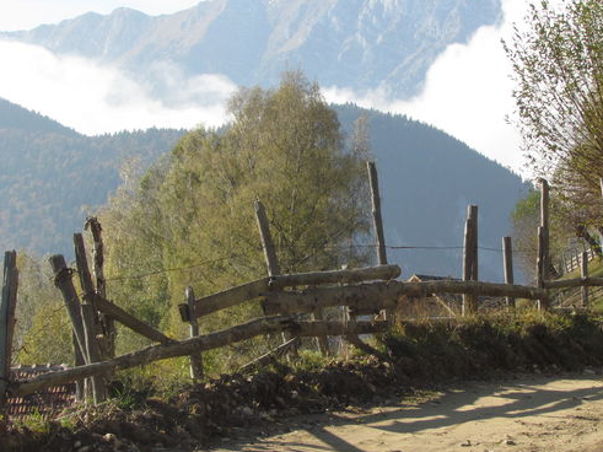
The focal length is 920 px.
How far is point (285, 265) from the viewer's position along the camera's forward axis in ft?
113

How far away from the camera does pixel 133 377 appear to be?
30.0ft

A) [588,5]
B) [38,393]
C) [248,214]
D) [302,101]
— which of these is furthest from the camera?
[302,101]

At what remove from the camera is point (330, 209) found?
36534 mm

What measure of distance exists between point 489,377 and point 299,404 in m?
3.20

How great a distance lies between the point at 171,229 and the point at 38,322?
8.11m

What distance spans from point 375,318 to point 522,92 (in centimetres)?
866

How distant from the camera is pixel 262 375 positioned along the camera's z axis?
9477 mm

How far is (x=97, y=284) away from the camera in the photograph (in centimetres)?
998

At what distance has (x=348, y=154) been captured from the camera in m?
40.4

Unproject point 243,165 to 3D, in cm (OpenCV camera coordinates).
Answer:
(-239, -253, 3846)

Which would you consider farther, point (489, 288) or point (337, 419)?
point (489, 288)

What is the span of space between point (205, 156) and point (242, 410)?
3201 cm

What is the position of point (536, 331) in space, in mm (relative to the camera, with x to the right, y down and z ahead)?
(3301, 1478, 12742)

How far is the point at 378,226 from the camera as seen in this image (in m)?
13.3

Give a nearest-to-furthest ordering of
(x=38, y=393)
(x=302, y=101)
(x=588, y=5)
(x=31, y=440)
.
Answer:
(x=31, y=440) < (x=38, y=393) < (x=588, y=5) < (x=302, y=101)

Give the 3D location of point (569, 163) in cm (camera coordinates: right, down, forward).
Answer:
(542, -126, 1834)

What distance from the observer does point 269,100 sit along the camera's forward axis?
40872 mm

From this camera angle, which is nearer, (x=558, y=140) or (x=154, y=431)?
(x=154, y=431)

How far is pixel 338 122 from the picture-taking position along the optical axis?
40557 millimetres

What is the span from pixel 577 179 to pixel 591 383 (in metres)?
9.57

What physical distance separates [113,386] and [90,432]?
106 cm

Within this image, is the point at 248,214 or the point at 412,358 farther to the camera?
the point at 248,214
